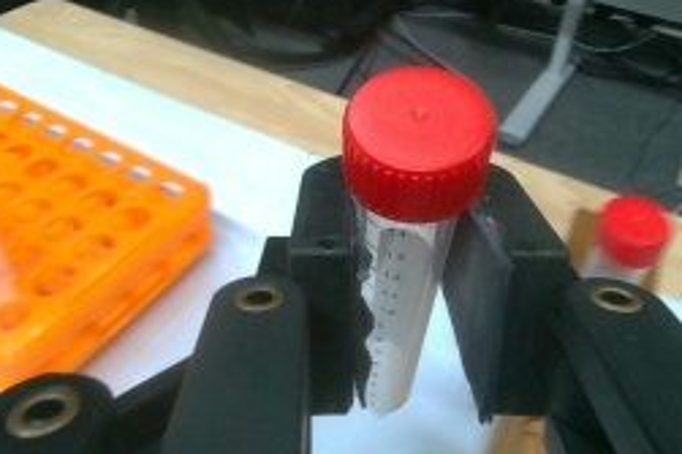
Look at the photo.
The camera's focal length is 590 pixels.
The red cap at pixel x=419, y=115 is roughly 1.8 centimetres across.
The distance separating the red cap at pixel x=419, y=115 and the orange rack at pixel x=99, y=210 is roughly 25.6 centimetres.
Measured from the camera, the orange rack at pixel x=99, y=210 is 29.2 centimetres away.
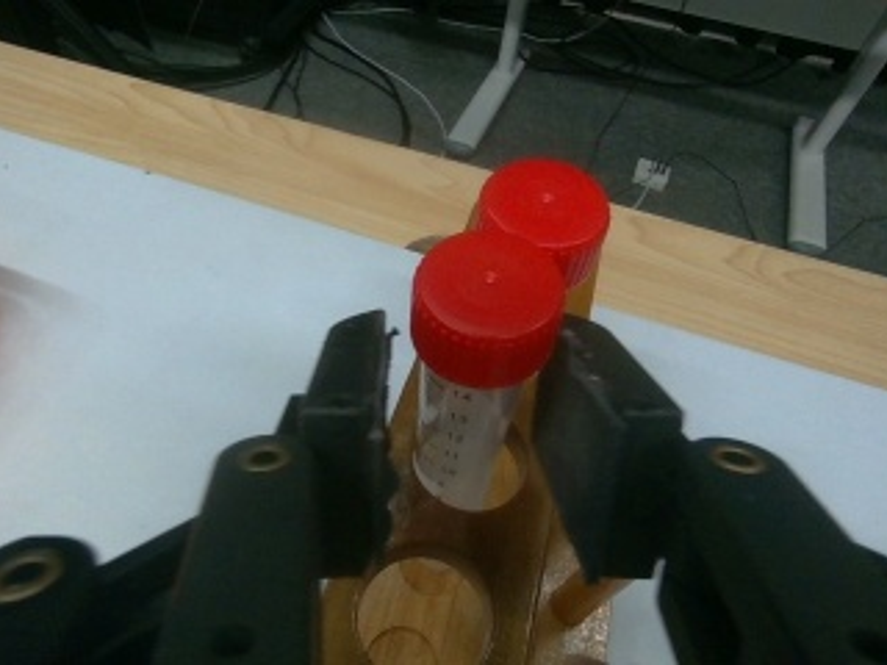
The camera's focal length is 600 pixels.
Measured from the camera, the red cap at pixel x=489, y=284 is 6.7 centimetres away.
